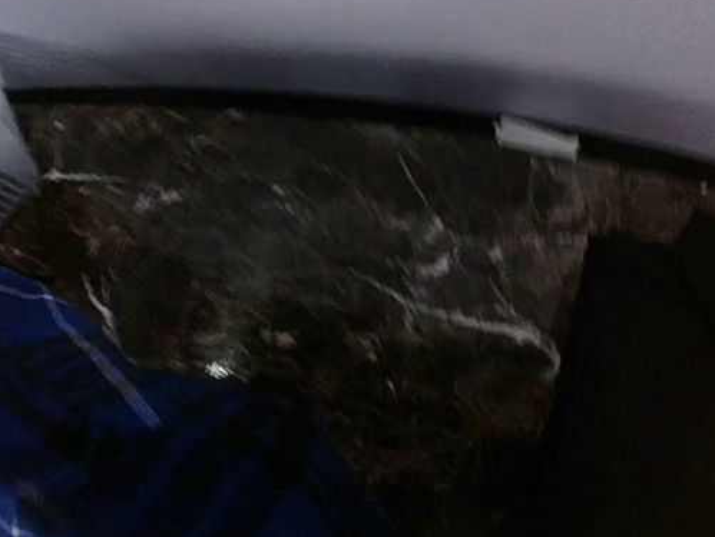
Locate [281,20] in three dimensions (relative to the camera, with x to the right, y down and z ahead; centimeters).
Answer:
(-5.6, -17.8, 32.1)

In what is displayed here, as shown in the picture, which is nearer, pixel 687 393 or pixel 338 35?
pixel 687 393

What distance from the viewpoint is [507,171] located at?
1.194ft

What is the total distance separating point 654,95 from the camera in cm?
27.0

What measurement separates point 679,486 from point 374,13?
335 mm

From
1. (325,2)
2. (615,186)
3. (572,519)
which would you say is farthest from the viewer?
(615,186)

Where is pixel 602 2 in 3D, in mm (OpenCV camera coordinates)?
(138, -151, 226)

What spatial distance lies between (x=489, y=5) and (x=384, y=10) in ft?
0.23

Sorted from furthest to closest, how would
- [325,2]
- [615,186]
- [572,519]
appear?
[615,186] → [325,2] → [572,519]

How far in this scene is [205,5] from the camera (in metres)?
0.32

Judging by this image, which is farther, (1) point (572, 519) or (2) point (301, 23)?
(2) point (301, 23)

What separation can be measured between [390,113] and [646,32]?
0.696 ft

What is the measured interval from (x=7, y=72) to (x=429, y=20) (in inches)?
21.03

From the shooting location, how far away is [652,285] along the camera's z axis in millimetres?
259

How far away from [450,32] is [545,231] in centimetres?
15.6

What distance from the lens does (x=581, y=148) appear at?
343mm

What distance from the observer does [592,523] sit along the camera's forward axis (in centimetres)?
20.7

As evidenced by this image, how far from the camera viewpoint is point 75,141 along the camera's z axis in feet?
1.60

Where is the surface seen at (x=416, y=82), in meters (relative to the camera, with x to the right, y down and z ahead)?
(0.043, -0.137, 0.341)

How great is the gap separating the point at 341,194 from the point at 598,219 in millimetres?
200

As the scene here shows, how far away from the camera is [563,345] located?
30.3cm

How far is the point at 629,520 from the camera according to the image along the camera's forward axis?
20.2 cm

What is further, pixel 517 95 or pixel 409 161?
pixel 409 161
